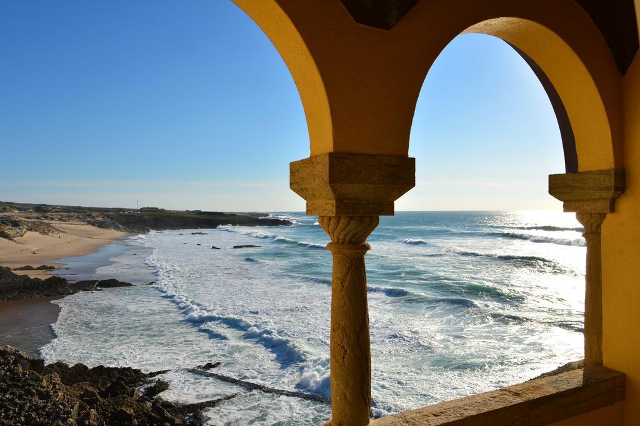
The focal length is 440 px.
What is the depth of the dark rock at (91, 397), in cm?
628.1
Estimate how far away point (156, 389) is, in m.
7.000
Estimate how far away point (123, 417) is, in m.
5.750
